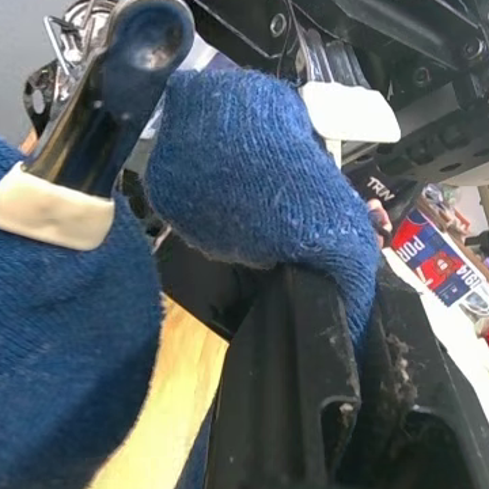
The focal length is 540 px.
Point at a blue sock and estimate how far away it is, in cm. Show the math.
Pixel: (243, 179)
Edge pixels: (163, 117), (378, 250)
Span in the image = √((378 − 163)² + (250 − 117)²) = 253 px
True span ≈ 3.9 cm
Distance = focal length × true span ÷ span in the image = 540 × 3.9 ÷ 253 = 8.3 cm
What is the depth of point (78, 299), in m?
0.096
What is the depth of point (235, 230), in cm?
8.0
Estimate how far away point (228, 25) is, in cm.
11.8
